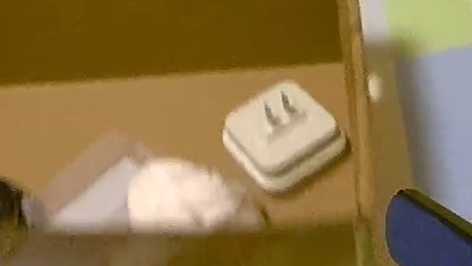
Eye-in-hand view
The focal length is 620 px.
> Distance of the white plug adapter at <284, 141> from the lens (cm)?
36.1 centimeters
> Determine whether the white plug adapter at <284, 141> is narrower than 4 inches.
yes
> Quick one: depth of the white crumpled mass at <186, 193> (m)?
0.327 meters
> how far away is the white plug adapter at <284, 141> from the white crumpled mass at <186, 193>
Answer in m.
0.071 meters
